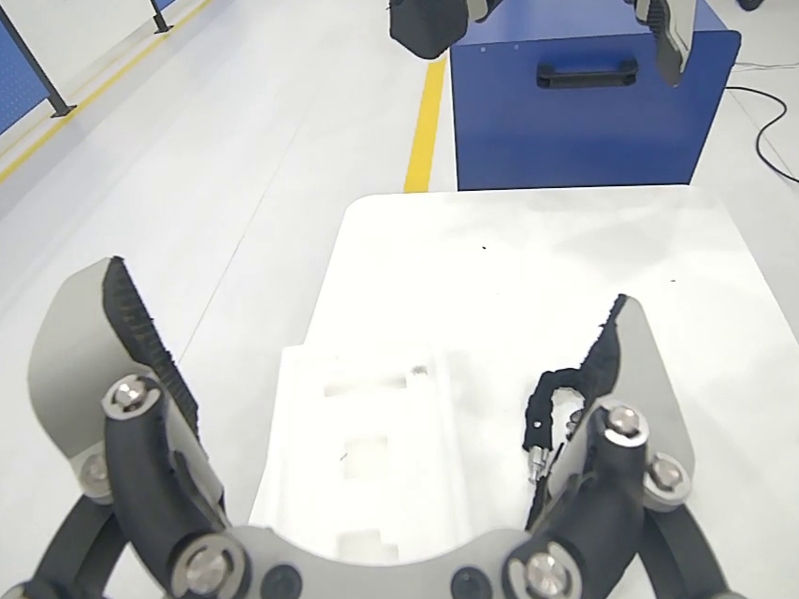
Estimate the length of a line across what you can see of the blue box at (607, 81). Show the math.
True size ≈ 40.7 cm
Opposite edges: (453, 86), (727, 78)
Apparent size = sqrt((727 - 453)^2 + (86 - 78)^2) = 274 px
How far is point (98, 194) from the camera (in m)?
2.179
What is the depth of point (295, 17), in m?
3.501
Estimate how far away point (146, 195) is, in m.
2.089
